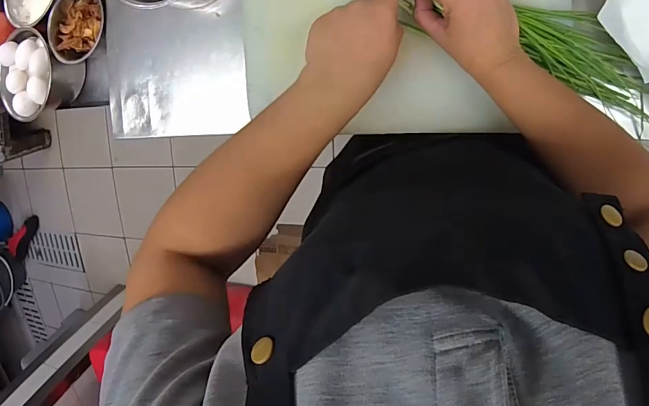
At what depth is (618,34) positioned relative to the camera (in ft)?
1.176

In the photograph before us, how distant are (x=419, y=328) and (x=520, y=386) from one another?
56 millimetres

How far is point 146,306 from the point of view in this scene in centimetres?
27.4

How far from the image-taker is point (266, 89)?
493 mm

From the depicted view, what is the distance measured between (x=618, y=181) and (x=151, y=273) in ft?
1.228

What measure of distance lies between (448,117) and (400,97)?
60mm

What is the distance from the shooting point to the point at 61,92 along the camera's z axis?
0.607 m

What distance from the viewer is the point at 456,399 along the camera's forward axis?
0.524 ft

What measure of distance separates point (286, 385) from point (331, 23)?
32.1cm

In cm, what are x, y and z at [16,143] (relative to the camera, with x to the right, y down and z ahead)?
(-128.5, -23.0, 141.1)

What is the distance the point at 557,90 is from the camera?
35.1cm

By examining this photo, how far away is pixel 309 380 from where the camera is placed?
18.5 cm

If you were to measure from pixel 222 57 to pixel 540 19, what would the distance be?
1.278ft

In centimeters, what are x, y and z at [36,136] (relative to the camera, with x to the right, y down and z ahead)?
(-126.1, -27.0, 152.6)

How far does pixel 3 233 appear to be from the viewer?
6.227 feet

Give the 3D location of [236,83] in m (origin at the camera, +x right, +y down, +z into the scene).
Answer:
(-0.113, -0.150, 0.518)

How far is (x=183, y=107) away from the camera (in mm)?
546
